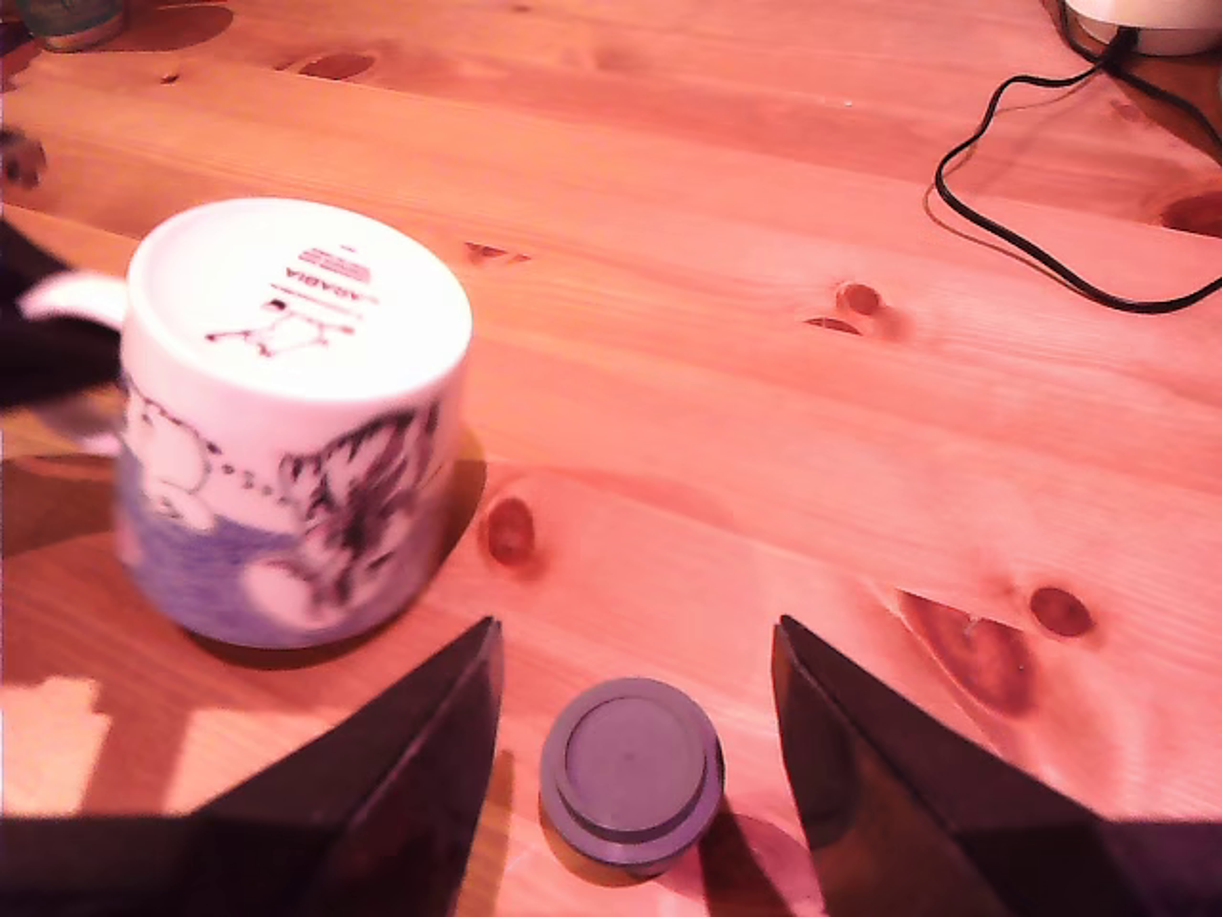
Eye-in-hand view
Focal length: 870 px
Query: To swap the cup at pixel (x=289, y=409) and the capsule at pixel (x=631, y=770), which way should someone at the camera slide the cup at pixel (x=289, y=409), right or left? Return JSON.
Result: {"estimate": "right"}
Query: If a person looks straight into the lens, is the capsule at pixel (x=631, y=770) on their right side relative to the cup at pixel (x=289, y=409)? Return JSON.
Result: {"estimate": "no"}
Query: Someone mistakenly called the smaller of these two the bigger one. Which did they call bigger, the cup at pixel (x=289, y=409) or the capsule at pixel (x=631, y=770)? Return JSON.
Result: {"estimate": "the capsule"}
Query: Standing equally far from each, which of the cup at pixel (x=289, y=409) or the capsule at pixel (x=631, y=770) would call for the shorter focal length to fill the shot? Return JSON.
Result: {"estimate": "the cup"}
